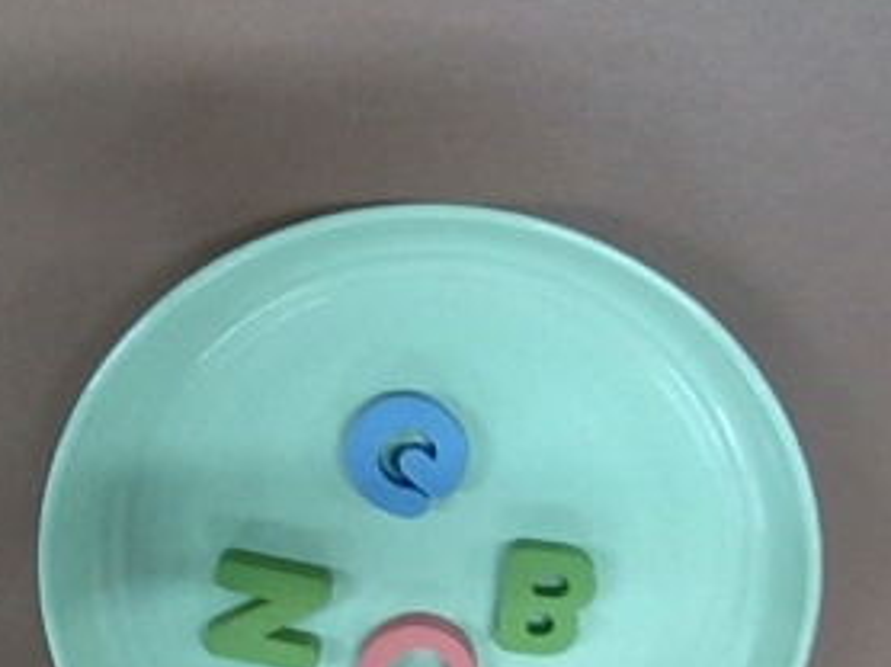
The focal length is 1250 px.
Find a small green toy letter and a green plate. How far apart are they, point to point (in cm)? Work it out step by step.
Small green toy letter: at (251, 633), depth ~ 33.2 cm
Green plate: at (629, 440), depth ~ 32.3 cm
Difference across the image ~ 11.2 cm
Depth difference = 33.2 - 32.3 = 0.9 cm
Straight-line distance = sqrt(difference across the image**2 + depth difference**2) = sqrt(11.2**2 + 0.9**2) = 11.2 cm
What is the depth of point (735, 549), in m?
0.33
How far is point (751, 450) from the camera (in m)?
0.31
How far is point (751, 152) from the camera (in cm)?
30.4
